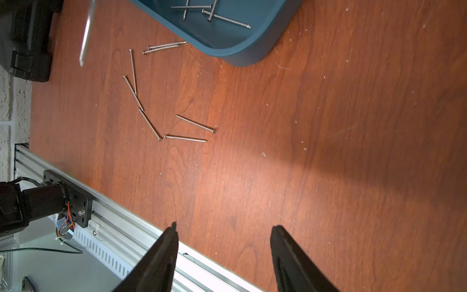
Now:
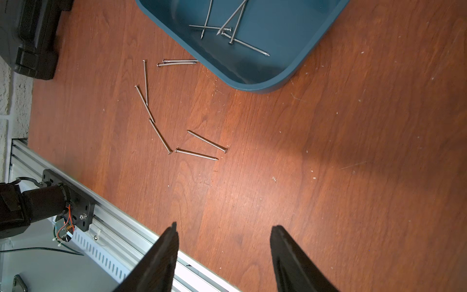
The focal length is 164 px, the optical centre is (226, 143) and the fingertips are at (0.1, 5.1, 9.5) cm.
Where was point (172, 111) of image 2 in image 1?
[160, 98]
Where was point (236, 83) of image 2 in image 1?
[214, 50]
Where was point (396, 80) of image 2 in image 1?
[385, 34]
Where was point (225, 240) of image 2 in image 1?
[219, 223]
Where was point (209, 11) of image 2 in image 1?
out of view
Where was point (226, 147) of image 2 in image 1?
[214, 128]
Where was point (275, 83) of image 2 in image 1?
[252, 42]
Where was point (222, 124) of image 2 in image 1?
[209, 104]
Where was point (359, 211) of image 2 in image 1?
[354, 178]
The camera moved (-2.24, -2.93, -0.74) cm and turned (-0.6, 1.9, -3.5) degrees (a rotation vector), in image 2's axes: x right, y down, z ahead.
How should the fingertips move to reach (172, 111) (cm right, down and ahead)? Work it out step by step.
Match in image 1: (160, 98)
Lens distortion: small
Without the rotation = (160, 98) rotated by (0.6, -1.9, 3.5) degrees = (156, 91)
Shift in y = 91 - 111 = -20 px
Pixels from centre = 91 - 143 = -52 px
Depth = (focal length * move down - pixels from centre * move ahead) / shift = (164 * (-2.93) - (-52) * (-0.74)) / (-20) = (-480.52 - 38.48) / (-20) = -519 / (-20) = 25.9 cm
Right of the camera: about -8.6 cm
Down from the camera: about -4.7 cm
From the fingertips = (right, down, depth) - fingertips = (-8.6, -4.7, 25.9) - (0.1, 5.1, 9.5) = (-8.7, -9.8, 16.4) cm
Would closing now pinch that exact spot? no
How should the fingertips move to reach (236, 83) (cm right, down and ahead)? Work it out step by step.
Match in image 1: (214, 50)
Lens distortion: small
Without the rotation = (214, 50) rotated by (0.6, -1.9, 3.5) degrees = (214, 47)
Shift in y = 47 - 83 = -36 px
Pixels from centre = 47 - 143 = -96 px
Depth = (focal length * move down - pixels from centre * move ahead) / shift = (164 * (-2.93) - (-96) * (-0.74)) / (-36) = (-480.52 - 71.04) / (-36) = -551.56 / (-36) = 15.3 cm
Right of the camera: about 1.0 cm
Down from the camera: about -5.2 cm
From the fingertips = (right, down, depth) - fingertips = (1.0, -5.2, 15.3) - (0.1, 5.1, 9.5) = (0.9, -10.3, 5.8) cm
Would closing now pinch that exact spot? no
